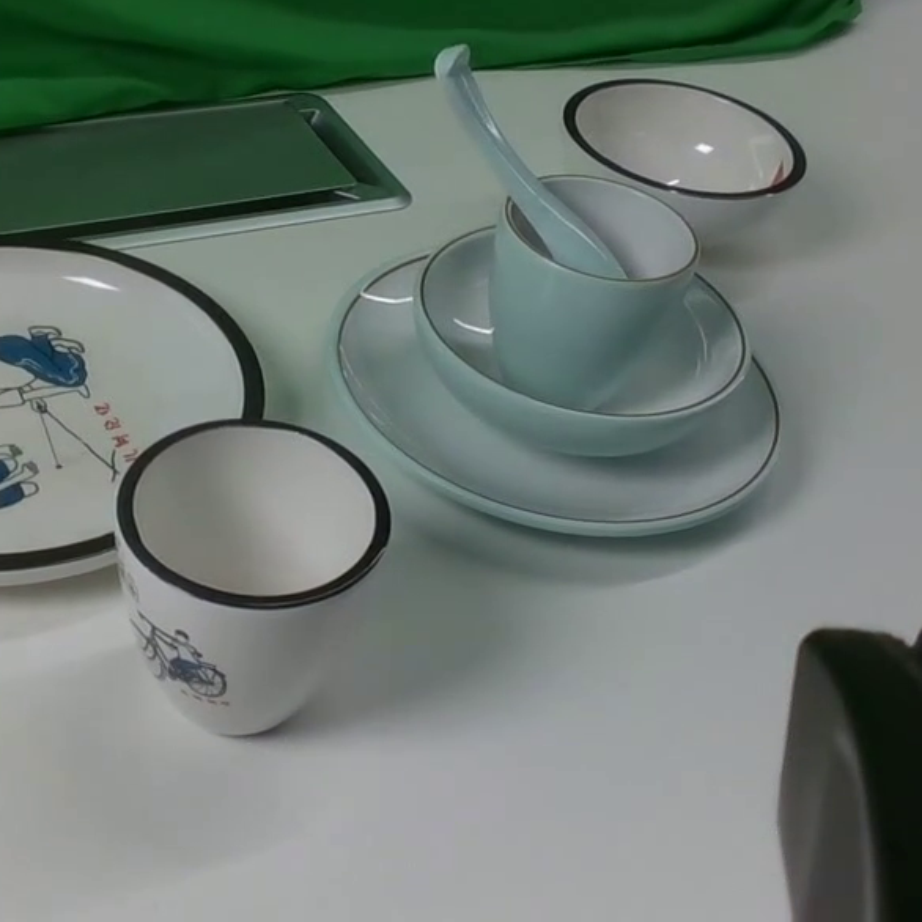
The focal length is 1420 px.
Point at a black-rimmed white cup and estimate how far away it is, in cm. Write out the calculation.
Position in the image: (252, 507)
Endpoints: (178, 708), (288, 425)
Size in the image = √((288 − 178)² + (708 − 425)²) = 304 px
Real size ≈ 8.7 cm
Depth = focal length × real size / size in the image = 1420 × 8.7 / 304 = 40.6 cm
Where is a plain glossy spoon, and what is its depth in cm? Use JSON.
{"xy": [575, 247], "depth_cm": 52.2}
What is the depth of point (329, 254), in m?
0.644
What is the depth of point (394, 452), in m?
0.504
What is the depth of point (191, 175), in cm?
67.6
